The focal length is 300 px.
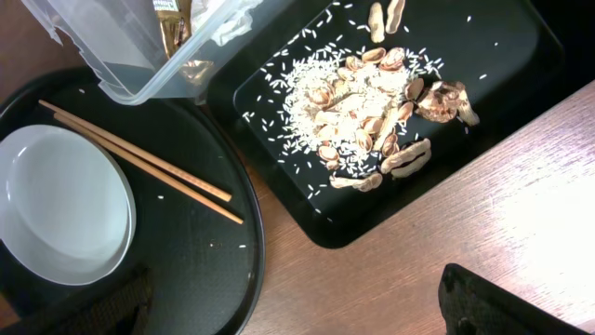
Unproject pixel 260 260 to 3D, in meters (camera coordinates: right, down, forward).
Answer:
(-0.035, 0.096, 0.312)

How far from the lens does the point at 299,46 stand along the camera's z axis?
0.915ft

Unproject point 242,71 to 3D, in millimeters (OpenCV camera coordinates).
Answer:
(-49, -90, 283)

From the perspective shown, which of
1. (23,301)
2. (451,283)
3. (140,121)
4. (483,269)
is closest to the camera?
(451,283)

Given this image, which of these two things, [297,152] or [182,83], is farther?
[297,152]

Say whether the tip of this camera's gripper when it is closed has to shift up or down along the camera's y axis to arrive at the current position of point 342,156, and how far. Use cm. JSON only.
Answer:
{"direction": "up", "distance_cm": 4.5}

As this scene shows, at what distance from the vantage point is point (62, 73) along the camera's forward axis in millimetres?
324

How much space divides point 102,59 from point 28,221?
284mm

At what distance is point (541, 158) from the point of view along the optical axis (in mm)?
263

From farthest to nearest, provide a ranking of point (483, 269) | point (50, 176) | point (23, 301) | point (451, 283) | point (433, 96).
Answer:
point (23, 301) > point (50, 176) > point (483, 269) > point (433, 96) > point (451, 283)

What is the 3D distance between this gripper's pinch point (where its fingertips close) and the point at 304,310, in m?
0.27

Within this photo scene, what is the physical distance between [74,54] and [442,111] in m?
0.38

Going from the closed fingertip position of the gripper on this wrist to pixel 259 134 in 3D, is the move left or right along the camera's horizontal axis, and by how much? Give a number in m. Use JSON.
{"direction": "left", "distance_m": 0.034}

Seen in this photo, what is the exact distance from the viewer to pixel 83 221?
14.04 inches

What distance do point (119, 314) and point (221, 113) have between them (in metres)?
0.23

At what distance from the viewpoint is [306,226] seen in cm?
28.0

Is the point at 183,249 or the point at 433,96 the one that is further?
the point at 183,249

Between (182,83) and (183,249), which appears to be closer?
(182,83)

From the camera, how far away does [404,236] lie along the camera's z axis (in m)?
0.30

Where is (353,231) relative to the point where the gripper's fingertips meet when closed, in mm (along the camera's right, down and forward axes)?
(55, 24, 184)

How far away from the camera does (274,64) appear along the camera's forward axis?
0.28m

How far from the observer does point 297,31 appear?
0.903 feet

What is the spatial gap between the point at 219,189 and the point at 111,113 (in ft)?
0.48

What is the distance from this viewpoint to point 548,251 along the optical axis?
0.904 feet

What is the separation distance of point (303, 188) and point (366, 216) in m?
0.07

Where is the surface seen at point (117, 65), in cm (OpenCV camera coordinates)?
(-13.2, -7.6, 22.3)

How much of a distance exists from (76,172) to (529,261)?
19.01 inches
